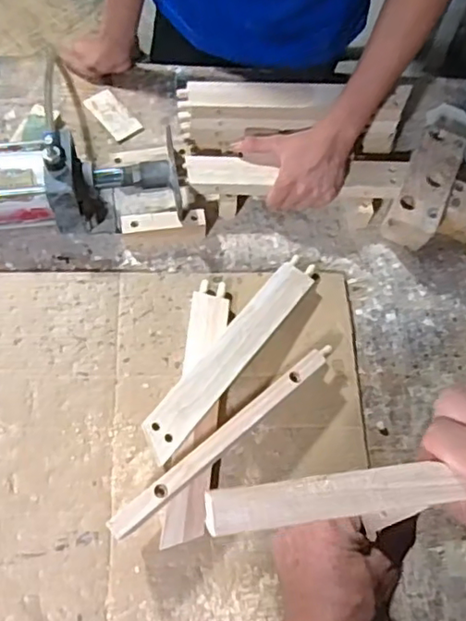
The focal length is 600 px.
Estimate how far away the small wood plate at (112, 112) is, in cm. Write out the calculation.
Edges: (93, 94), (132, 136)
Physical span ≈ 8.3 cm
Span in pixels = √((132 - 93)² + (136 - 94)²) = 57 px
Distance = focal length · physical span / span in pixels = 600 · 8.3 / 57 = 87.4 cm
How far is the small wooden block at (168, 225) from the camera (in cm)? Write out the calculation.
Edges: (121, 232), (207, 225)
Physical span ≈ 11.1 cm
Span in pixels = √((207 - 121)² + (232 - 225)²) = 86 px
Distance = focal length · physical span / span in pixels = 600 · 11.1 / 86 = 77.4 cm
